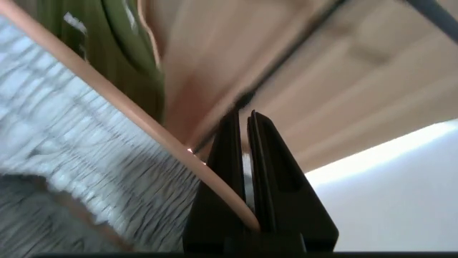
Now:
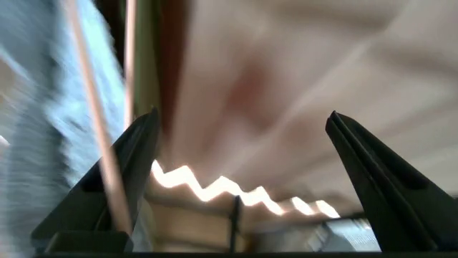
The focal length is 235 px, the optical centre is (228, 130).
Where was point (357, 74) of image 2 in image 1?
out of view
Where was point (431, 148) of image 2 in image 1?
[288, 67]
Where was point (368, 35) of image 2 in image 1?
out of view
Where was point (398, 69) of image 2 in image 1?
out of view
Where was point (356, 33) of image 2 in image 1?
out of view
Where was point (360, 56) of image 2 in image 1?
out of view
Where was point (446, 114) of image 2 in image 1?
[284, 26]
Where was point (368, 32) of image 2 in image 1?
out of view
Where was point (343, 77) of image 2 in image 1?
out of view
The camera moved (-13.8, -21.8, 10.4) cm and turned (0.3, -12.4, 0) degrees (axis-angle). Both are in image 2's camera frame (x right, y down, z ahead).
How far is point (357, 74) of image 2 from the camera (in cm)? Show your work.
Match in image 1: out of view, so can't triangulate
Estimated depth ≈ 36.8 cm
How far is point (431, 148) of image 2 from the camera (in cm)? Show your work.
Match in image 1: (288, 67)
Lens distortion: small
Without the rotation = (288, 67) rotated by (-0.3, 12.4, 0) degrees = (346, 63)
Shift in x = 346 − 431 = -85 px
Pixels from centre = 346 − 228 = 118 px
Depth = (focal length × move right − pixels from centre × move ahead) / shift = (235 × (-13.8) − 118 × 10.4) / (-85) = (-3243 − 1227.2) / (-85) = -4470.2 / (-85) = 52.6 cm
